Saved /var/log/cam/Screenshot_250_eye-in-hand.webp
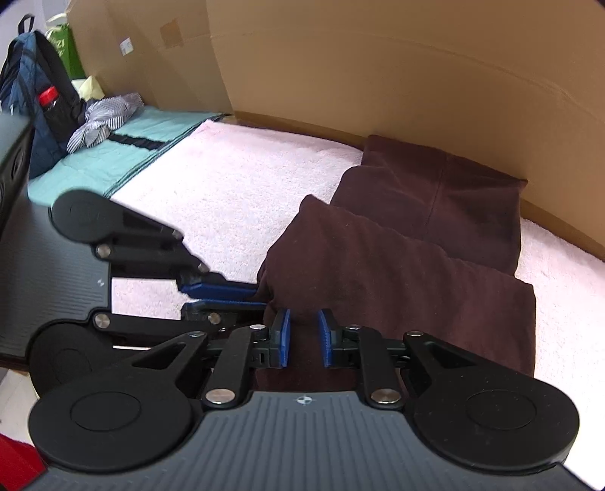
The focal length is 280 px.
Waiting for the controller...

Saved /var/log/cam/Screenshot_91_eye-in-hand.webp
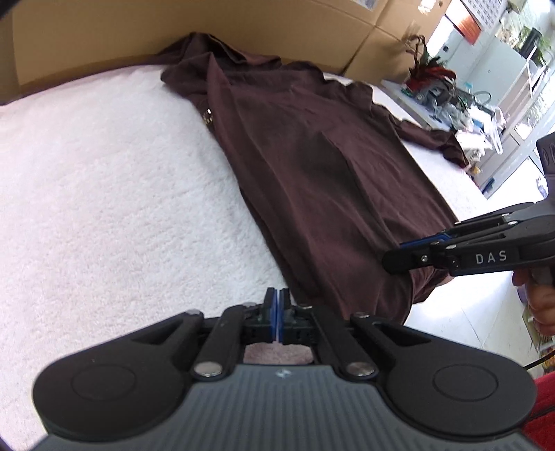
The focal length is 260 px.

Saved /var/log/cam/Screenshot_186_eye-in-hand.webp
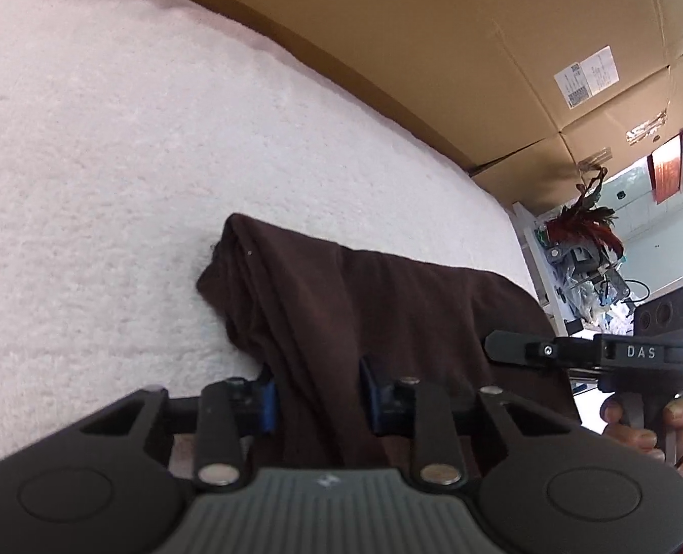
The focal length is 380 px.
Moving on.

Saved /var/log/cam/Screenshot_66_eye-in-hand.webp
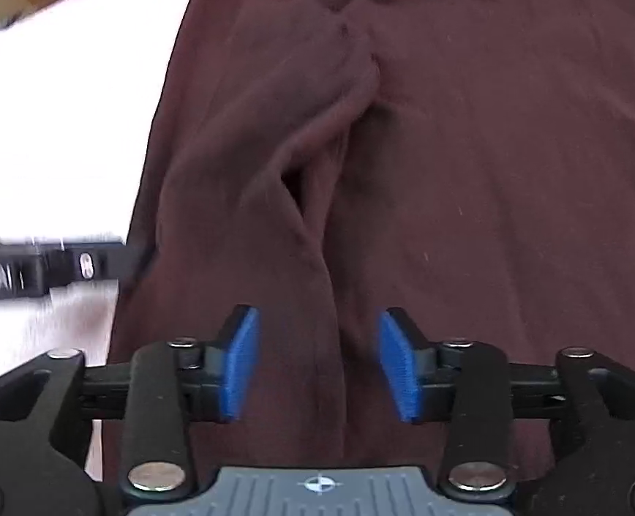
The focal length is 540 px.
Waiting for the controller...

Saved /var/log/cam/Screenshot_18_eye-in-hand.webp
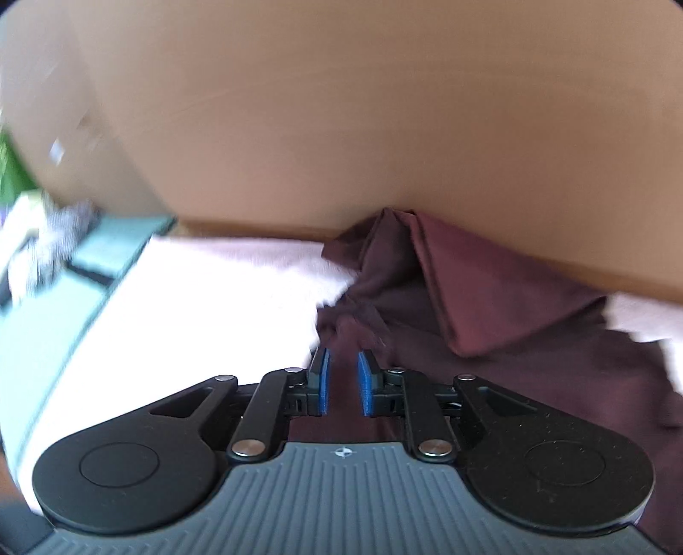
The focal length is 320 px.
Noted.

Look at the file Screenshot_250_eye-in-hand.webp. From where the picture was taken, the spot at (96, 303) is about 9.9cm away.
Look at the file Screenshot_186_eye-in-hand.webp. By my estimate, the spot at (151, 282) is 13.5cm from the camera.
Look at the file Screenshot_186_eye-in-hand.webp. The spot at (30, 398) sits 8.6cm from the camera.
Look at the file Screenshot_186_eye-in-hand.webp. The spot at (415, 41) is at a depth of 29.5cm.
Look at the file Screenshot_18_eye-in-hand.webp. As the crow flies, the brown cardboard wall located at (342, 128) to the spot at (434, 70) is 8.3cm.
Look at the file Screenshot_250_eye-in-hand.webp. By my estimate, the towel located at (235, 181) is 32.5cm from the camera.
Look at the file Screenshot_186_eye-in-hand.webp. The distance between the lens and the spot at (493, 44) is 29.4cm.
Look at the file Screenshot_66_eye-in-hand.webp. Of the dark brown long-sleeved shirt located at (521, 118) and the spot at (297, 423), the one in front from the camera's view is the spot at (297, 423).
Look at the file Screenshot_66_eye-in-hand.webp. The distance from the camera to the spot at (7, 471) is 5.4cm.
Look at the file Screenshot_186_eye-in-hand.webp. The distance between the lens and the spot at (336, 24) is 27.5cm.
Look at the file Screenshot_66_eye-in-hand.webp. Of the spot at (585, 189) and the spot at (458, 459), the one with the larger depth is the spot at (585, 189).
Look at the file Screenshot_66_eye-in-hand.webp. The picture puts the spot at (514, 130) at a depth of 19.8cm.
